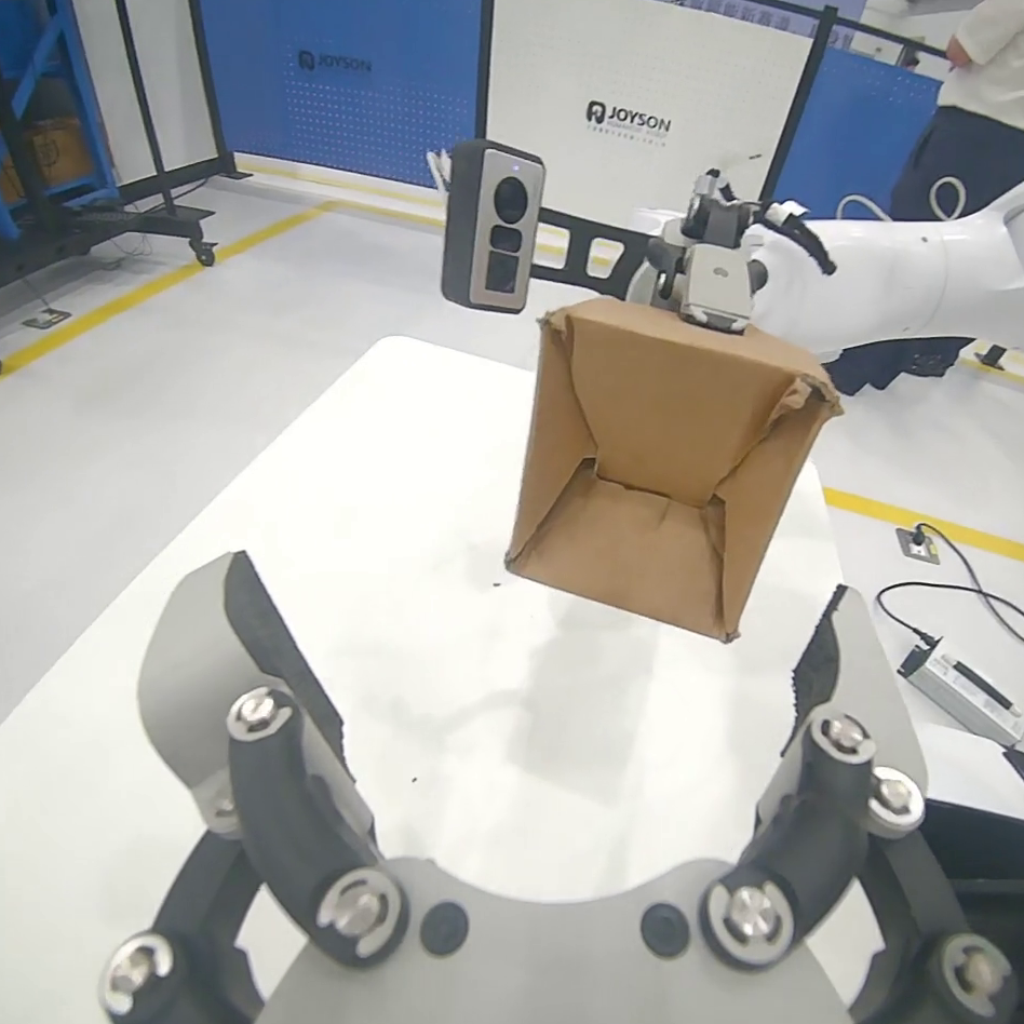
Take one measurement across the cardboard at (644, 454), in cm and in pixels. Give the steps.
Actual size ≈ 7.3 cm
Edge pixels: (533, 420), (786, 499)
Size in pixels = √((786 − 533)² + (499 − 420)²) = 265 px
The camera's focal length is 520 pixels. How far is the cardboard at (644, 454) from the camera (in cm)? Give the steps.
Distance from the camera = focal length × actual size / size in pixels = 520 × 7.3 / 265 = 14.3 cm
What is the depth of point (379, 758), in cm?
32.8
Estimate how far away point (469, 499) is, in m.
0.502
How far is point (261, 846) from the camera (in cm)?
6.2
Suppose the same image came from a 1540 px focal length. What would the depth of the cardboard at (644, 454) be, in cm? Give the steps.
Distance from the camera = focal length × actual size / size in pixels = 1540 × 7.3 / 265 = 42.4 cm
